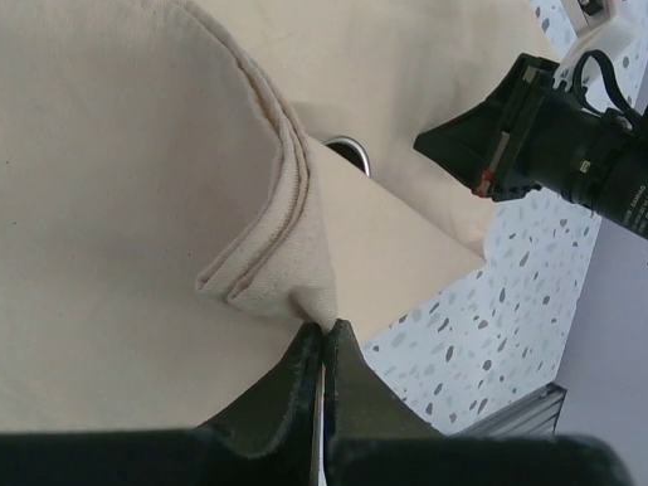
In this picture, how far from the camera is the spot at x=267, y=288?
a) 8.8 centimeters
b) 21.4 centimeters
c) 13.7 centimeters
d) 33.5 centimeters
c
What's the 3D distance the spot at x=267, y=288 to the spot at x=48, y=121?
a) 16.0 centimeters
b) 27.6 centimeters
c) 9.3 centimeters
a
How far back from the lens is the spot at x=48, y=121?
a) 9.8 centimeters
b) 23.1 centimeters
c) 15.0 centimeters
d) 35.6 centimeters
b
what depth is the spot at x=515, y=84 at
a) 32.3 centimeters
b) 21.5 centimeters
a
